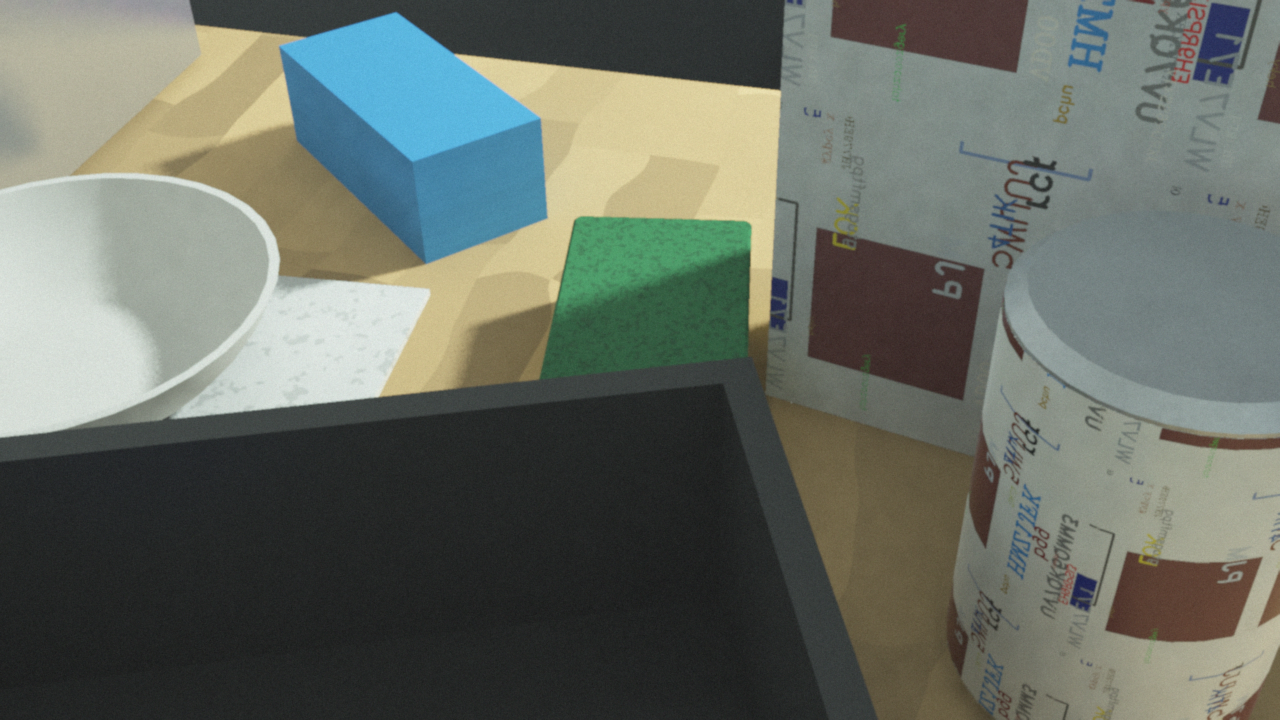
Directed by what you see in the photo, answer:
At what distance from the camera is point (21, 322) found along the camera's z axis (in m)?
0.456

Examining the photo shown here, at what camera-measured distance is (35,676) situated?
34.0 cm

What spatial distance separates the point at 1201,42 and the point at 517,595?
20.6 centimetres

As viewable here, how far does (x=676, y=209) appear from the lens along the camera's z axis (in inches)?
20.30

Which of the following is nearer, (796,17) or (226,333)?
(796,17)

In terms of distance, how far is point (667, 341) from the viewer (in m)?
0.400

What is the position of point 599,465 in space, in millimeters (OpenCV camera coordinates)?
(-9, 25, 326)

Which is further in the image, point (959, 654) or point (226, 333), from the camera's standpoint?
point (226, 333)

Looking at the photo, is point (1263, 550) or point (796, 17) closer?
point (1263, 550)

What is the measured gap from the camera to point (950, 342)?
38.6cm

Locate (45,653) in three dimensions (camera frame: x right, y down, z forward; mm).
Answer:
(-144, 71, 336)

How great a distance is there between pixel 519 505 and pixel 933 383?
0.438 feet

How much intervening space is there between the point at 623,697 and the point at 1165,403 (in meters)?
0.148

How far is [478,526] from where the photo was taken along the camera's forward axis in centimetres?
33.2

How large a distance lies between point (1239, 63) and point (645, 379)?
149 mm

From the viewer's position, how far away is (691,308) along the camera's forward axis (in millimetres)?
413

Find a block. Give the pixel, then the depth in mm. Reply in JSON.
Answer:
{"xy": [416, 135], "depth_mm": 478}

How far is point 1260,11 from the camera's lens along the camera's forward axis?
29.9 cm
